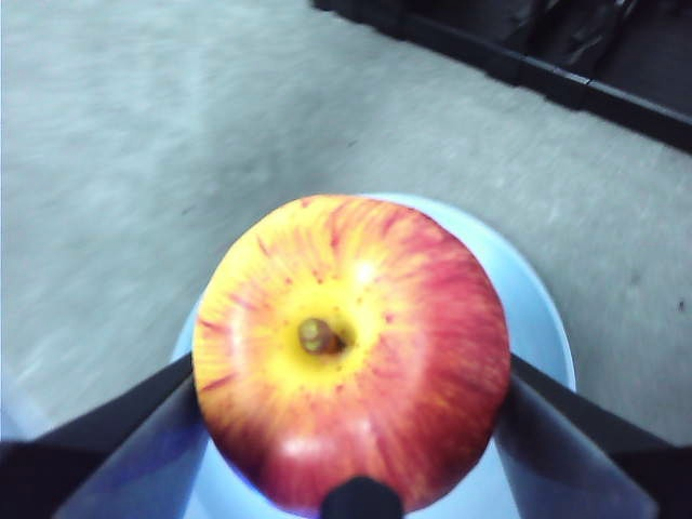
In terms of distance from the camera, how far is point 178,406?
0.098 meters

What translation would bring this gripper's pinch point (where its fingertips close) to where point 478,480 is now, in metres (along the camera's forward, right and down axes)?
(0.088, 0.056, 0.075)

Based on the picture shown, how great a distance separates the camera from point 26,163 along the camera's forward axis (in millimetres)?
390

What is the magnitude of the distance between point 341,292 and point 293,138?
272 millimetres

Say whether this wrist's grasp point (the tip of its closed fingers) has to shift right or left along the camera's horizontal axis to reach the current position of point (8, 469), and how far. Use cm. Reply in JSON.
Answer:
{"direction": "left", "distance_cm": 4.0}

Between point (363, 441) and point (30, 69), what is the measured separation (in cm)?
51.2

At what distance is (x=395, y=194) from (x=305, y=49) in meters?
0.160

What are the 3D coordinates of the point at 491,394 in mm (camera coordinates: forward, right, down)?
(92, 26, 26)

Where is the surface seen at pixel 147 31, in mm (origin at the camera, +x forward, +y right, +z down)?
(436, -184, -201)

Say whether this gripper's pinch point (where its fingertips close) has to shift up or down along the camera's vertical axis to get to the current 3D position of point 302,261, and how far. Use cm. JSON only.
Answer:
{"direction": "up", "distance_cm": 2.5}

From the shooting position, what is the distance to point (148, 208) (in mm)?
345

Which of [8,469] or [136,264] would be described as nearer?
[8,469]

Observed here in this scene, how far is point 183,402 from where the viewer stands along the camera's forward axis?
0.100 m

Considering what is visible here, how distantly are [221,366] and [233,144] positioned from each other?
0.946 feet

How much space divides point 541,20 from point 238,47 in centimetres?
23.3

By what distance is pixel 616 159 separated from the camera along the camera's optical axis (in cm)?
29.1

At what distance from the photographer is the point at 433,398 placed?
3.40 inches

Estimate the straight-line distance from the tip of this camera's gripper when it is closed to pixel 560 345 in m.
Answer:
0.137

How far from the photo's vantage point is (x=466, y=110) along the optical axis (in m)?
0.328

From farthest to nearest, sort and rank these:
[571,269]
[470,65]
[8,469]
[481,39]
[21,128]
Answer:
[21,128], [470,65], [481,39], [571,269], [8,469]

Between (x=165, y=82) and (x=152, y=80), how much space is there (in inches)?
0.55

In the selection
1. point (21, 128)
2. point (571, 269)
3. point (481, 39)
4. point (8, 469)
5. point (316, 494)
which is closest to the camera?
point (8, 469)

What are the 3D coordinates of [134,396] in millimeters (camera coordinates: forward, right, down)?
(95, -43, 27)

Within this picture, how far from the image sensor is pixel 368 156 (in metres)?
0.328

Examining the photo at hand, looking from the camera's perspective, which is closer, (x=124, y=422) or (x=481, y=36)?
(x=124, y=422)

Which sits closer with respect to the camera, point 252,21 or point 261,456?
point 261,456

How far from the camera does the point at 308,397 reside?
0.088m
